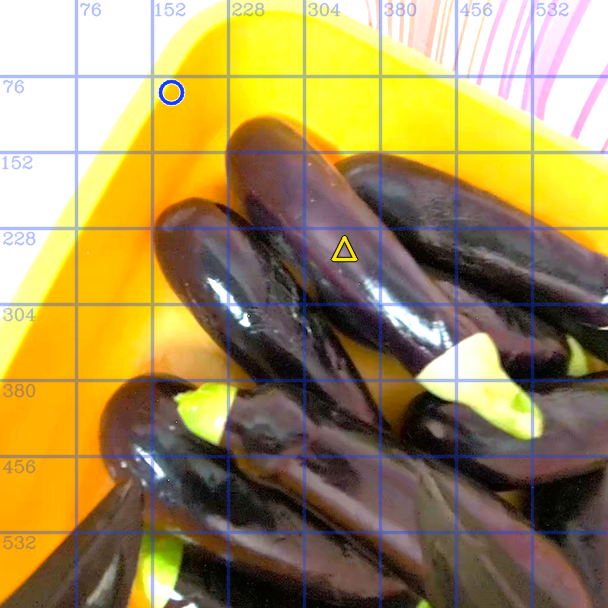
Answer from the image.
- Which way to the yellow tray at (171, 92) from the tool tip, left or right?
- left
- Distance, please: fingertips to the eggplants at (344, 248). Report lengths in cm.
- 7.4 cm
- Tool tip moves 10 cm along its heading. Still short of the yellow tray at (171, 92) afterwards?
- nope
